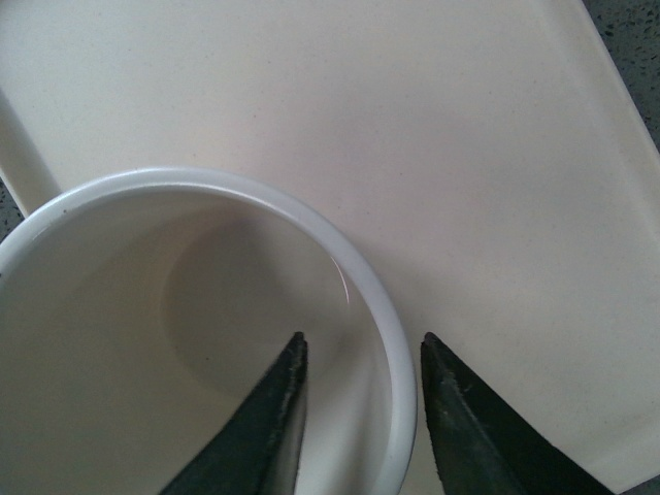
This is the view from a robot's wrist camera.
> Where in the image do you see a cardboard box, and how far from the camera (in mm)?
This photo doesn't show any cardboard box.
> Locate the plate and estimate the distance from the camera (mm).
<413, 135>, 162 millimeters
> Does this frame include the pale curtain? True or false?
False
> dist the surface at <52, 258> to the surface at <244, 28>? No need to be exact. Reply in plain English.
In the real scene, the surface at <52, 258> and the surface at <244, 28> are separated by 117 millimeters, point to point.
